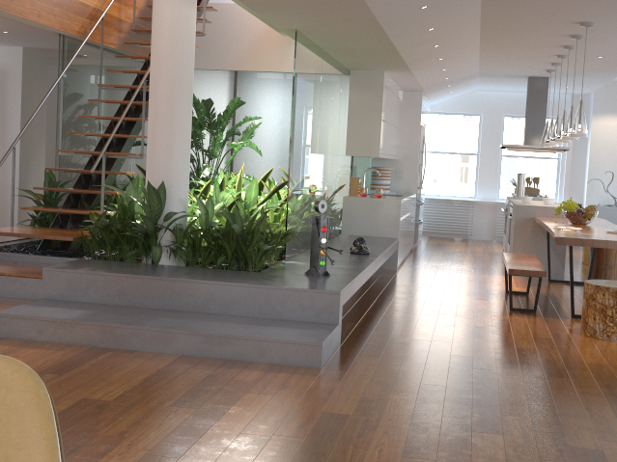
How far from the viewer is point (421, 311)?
23.6 ft

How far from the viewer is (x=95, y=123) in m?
8.96

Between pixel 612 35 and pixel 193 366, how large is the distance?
528 centimetres

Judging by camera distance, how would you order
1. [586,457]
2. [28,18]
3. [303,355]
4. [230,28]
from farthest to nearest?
[230,28]
[28,18]
[303,355]
[586,457]

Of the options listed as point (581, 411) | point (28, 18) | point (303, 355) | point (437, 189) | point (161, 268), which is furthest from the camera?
point (437, 189)

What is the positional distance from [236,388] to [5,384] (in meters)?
2.63

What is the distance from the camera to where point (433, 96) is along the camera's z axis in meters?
13.2

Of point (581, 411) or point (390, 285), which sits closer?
point (581, 411)

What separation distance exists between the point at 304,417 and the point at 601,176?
35.6ft

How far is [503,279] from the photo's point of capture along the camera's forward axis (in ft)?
31.3

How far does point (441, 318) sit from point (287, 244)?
1.40 metres

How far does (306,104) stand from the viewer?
7.51 metres

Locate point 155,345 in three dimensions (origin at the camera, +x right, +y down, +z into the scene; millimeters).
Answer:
(-924, 696, 5213)

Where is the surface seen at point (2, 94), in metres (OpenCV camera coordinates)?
(-3.60, -1.61, 10.11)

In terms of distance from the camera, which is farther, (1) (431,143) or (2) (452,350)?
(1) (431,143)

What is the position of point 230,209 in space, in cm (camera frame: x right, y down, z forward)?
(-64, -17, 700)

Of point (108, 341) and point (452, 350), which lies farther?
point (452, 350)

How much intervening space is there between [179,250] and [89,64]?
3.22 meters

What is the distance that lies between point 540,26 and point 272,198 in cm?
289

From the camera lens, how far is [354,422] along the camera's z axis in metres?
4.02

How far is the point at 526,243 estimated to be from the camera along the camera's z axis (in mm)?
9762

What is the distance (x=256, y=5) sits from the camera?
5941 mm

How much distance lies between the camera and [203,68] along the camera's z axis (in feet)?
35.1
